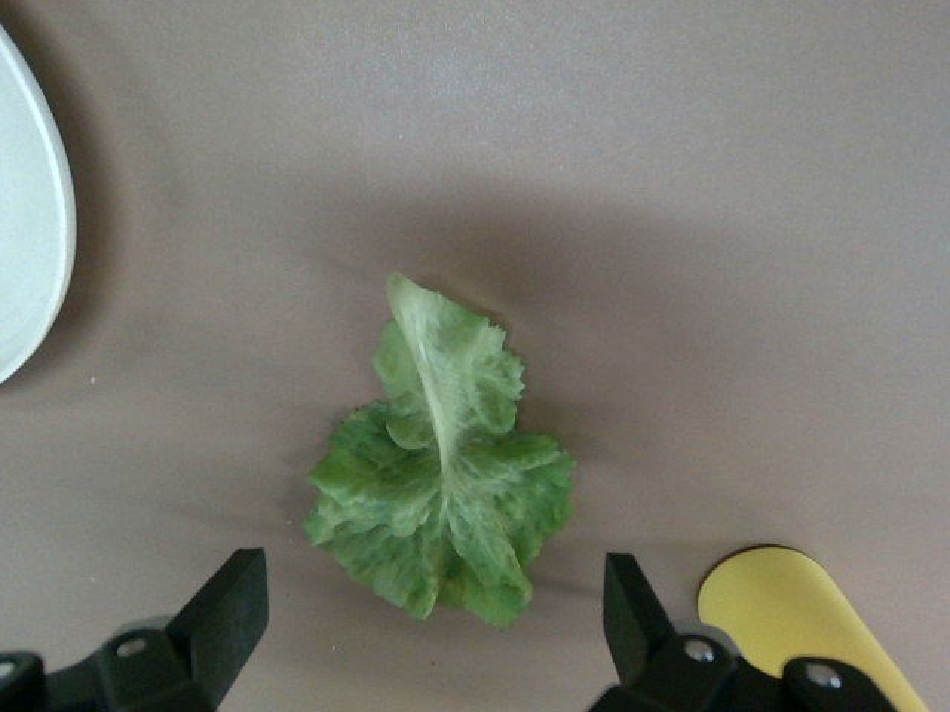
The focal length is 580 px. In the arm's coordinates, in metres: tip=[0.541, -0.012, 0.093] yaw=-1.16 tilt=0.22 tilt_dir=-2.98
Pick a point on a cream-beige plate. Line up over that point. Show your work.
Cream-beige plate: at (23, 223)
Going straight down, the gripper lands at: (460, 439)
Offset right in the image ≈ -0.176 m
Offset up in the image ≈ 0.089 m
Image right, in the arm's axes = (cos(yaw), sin(yaw)) = (cos(-1.16), sin(-1.16)) = (0.399, -0.917)
Image up, in the arm's axes = (-sin(yaw), cos(yaw)) = (0.917, 0.399)
Move = offset right · image right + offset up · image up = -0.176 · (0.399, -0.917) + 0.089 · (0.917, 0.399) = (0.011, 0.197) m
Target = tip + move = (0.541, -0.012) + (0.011, 0.197) = (0.552, 0.185) m
Distance to move = √(0.011² + 0.197²) = 0.197 m
Lined up to begin with (within 0.02 m)? 0.197 ≥ 0.02, so no
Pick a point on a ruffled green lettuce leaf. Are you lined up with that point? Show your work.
Ruffled green lettuce leaf: at (441, 481)
Going straight down, the gripper lands at: (460, 439)
Offset right in the image ≈ -0.010 m
Offset up in the image ≈ -0.022 m
Image right, in the arm's axes = (cos(yaw), sin(yaw)) = (cos(-1.16), sin(-1.16)) = (0.399, -0.917)
Image up, in the arm's axes = (-sin(yaw), cos(yaw)) = (0.917, 0.399)
Move = offset right · image right + offset up · image up = -0.010 · (0.399, -0.917) + (-0.022) · (0.917, 0.399) = (-0.024, 0.000) m
Target = tip + move = (0.541, -0.012) + (-0.024, 0.000) = (0.517, -0.012) m
Distance to move = √((-0.024)² + 0.000²) = 0.024 m
Lined up (within 0.02 m)? 0.024 ≥ 0.02, so no
